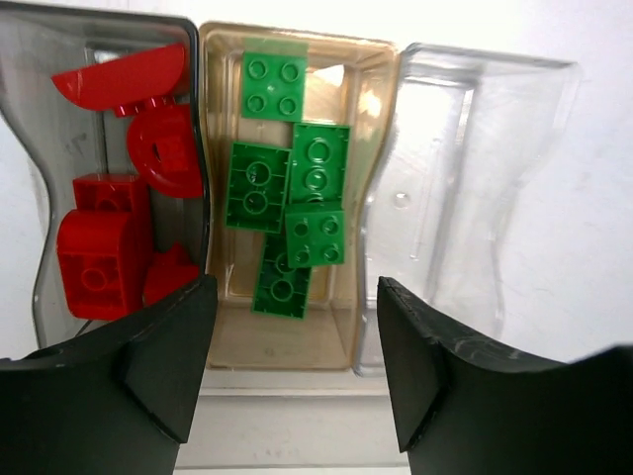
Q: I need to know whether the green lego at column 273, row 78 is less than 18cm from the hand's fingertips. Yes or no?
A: yes
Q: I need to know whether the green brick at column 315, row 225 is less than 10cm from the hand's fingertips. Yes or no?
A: yes
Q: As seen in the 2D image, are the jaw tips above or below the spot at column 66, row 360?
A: above
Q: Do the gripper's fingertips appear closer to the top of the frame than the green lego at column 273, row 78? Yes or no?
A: no
